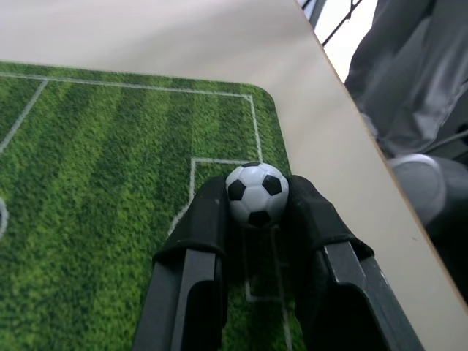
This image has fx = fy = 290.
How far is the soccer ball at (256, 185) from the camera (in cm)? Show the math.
True size ≈ 1.9 cm
Edge pixels: (253, 163), (264, 224)
Size in the image = √((264 - 253)² + (224 - 163)²) = 62 px
Distance = focal length · true size / size in the image = 290 · 1.9 / 62 = 8.9 cm
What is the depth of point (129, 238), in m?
0.102
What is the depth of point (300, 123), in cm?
15.9
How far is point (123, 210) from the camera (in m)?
0.109
